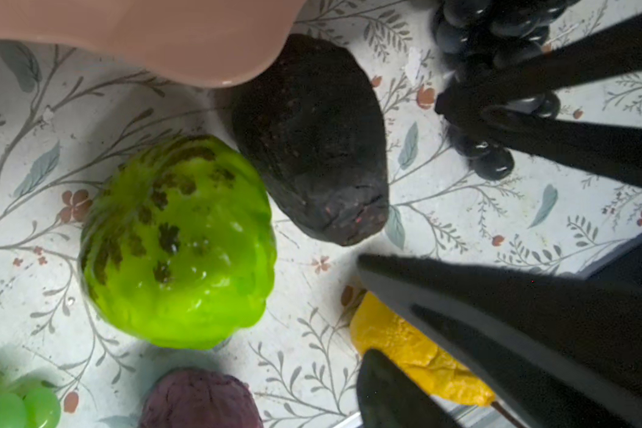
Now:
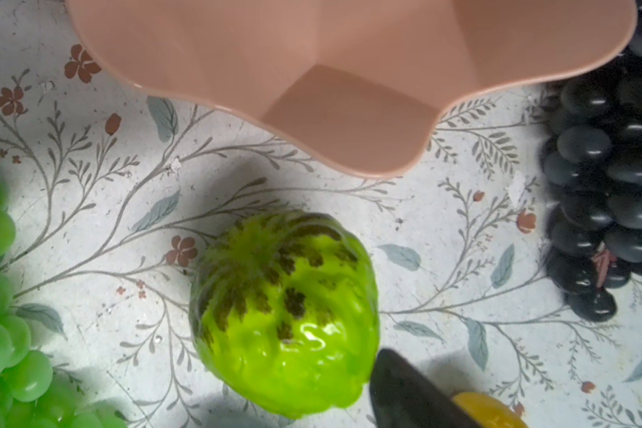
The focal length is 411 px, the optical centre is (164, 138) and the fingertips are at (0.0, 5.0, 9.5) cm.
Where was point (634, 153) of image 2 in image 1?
[513, 5]
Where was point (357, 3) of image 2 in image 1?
out of view
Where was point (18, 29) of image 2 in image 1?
out of view
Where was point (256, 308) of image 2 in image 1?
[131, 253]
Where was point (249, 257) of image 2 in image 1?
[129, 199]
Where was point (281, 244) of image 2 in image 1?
[155, 178]
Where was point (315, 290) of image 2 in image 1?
[190, 220]
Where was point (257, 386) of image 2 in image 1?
[150, 330]
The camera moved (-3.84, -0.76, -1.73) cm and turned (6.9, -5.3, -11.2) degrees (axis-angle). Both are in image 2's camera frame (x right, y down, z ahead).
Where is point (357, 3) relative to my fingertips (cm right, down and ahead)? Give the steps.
Match in image 1: out of view, so can't triangulate
Depth by eye: about 17.7 cm
Right of the camera: about 8.3 cm
Down from the camera: about -5.4 cm
From the fingertips = (right, down, depth) - fingertips = (8.3, -5.4, 17.7) - (0.0, 5.0, 9.5) = (8.3, -10.4, 8.2) cm
Between the fingers? no
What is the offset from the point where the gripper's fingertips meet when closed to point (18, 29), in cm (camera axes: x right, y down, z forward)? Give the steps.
Match in image 1: out of view, so can't triangulate
Depth by eye: about 18.4 cm
Right of the camera: about -6.6 cm
Down from the camera: about -4.6 cm
From the fingertips = (right, down, depth) - fingertips = (-6.6, -4.6, 18.4) - (0.0, 5.0, 9.5) = (-6.6, -9.6, 8.9) cm
Between the fingers? no
